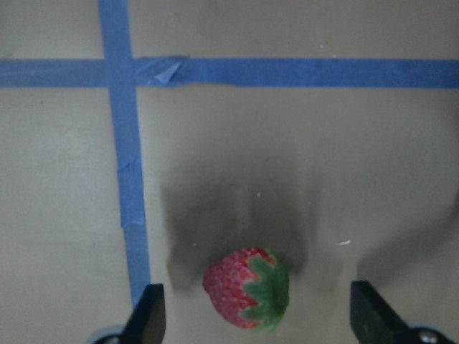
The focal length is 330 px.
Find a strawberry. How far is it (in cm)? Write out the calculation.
Location: (246, 286)
Opposite edges: (228, 255), (275, 326)
Size in the image = √((275 - 228)² + (326 - 255)²) = 85 px
Physical size ≈ 3.2 cm
Depth = focal length · physical size / size in the image = 330 · 3.2 / 85 = 12.4 cm
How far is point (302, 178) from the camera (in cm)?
13.3
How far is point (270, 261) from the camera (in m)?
0.127
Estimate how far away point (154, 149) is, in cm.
13.0
